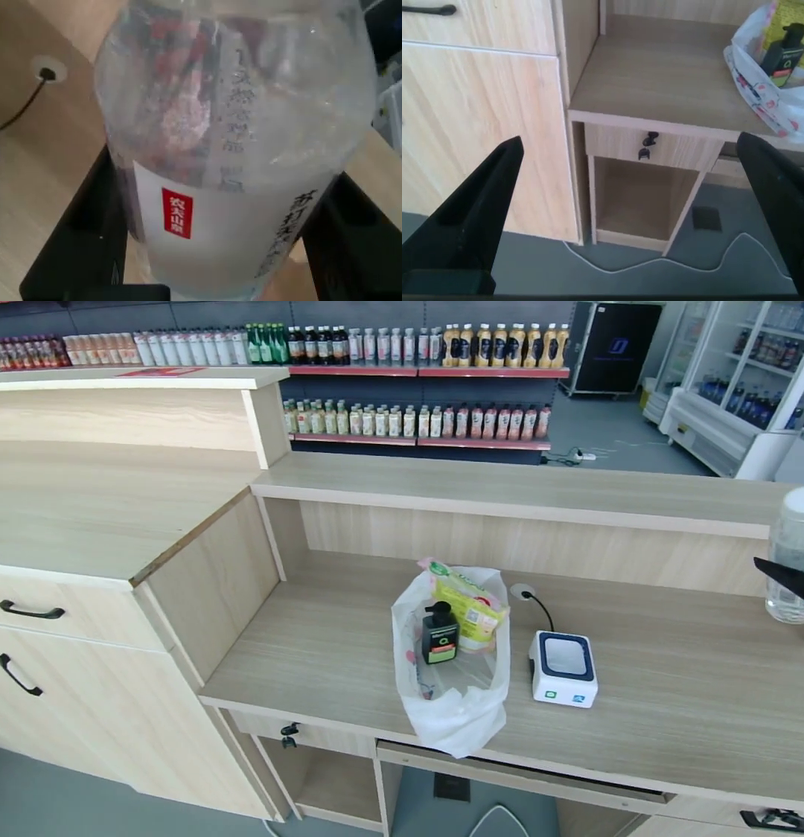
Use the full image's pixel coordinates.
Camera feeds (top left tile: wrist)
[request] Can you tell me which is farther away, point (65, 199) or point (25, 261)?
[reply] point (65, 199)
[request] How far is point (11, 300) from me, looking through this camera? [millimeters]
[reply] 291
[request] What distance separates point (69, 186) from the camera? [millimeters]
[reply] 377
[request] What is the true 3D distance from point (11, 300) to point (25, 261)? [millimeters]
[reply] 37
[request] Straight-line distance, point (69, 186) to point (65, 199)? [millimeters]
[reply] 17
